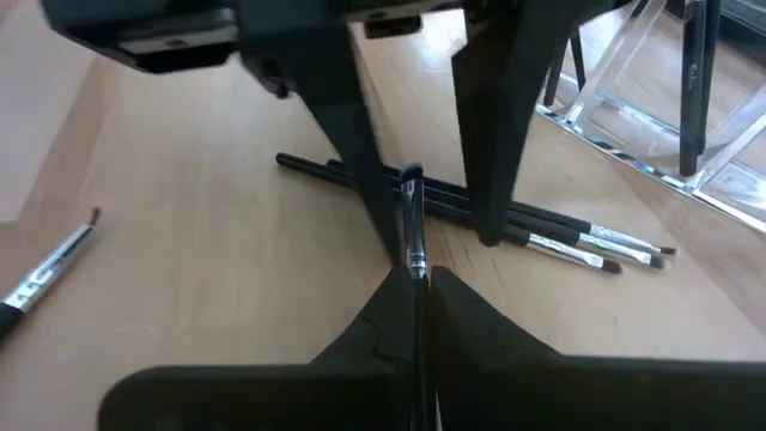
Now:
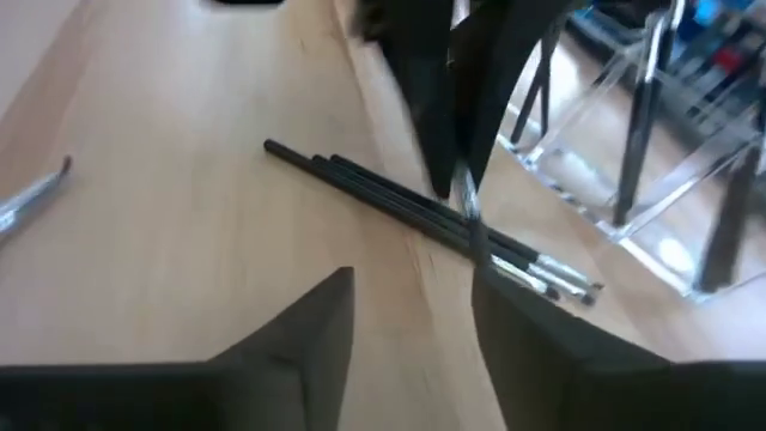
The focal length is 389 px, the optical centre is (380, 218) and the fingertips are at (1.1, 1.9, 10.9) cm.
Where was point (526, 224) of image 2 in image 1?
[572, 193]
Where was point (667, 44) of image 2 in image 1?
out of view
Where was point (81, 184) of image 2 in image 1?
[112, 231]
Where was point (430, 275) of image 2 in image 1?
[465, 266]
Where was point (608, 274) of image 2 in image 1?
[681, 234]
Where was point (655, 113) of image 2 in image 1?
[712, 35]
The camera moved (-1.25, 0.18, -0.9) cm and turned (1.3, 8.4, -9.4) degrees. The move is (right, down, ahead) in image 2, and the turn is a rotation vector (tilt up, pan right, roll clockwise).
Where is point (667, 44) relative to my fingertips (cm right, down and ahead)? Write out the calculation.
In image 1: out of view, so can't triangulate
Estimated depth: about 21.9 cm
Right of the camera: about 16.4 cm
Down from the camera: about -9.9 cm
From the fingertips = (right, down, depth) - fingertips = (16.4, -9.9, 21.9) - (1.1, 1.9, 10.9) = (15.3, -11.8, 11.0) cm
If I closed now, would that point be between the fingertips? no
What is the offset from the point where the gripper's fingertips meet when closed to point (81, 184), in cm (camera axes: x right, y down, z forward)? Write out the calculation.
In image 1: (112, 231)
Lens distortion: small
Corrected for the turn = (112, 231) rotated by (-1.3, -8.4, 9.4) degrees = (19, 187)
Shift in x = 19 - 81 = -62 px
Pixels from centre = 19 - 380 = -361 px
Depth = (focal length * move right - pixels from centre * move ahead) / shift = (389 * (-1.25) - (-361) * (-0.9)) / (-62) = (-486.25 - 324.9) / (-62) = -811.15 / (-62) = 13.1 cm
Right of the camera = (x - centre x) * depth / focal length = (81 - 380) * 13.1 / 389 = -10.1 cm
Down from the camera = (y - centre y) * depth / focal length = (184 - 218) * 13.1 / 389 = -1.1 cm
From the fingertips = (right, down, depth) - fingertips = (-10.1, -1.1, 13.1) - (1.1, 1.9, 10.9) = (-11.2, -3.0, 2.2) cm
If I closed now, would that point be between the fingertips? no
